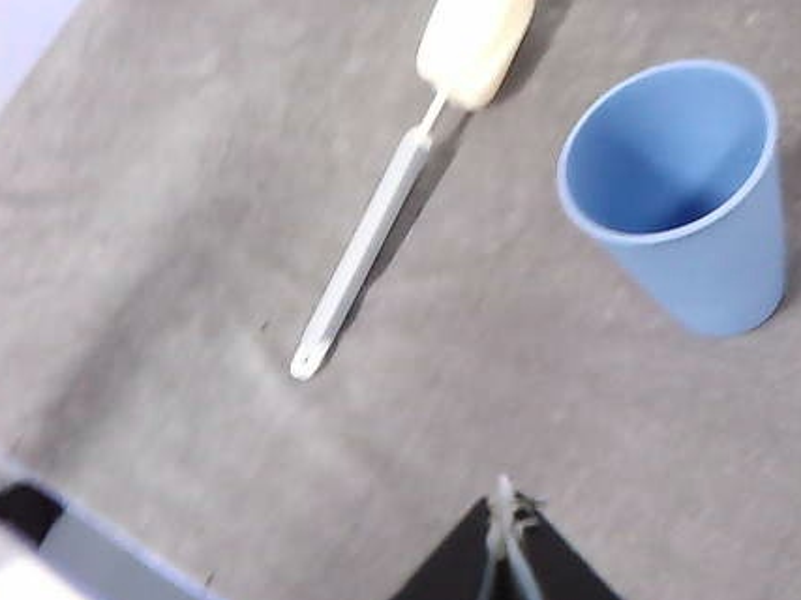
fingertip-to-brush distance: 40.2 centimeters
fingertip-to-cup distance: 28.2 centimeters
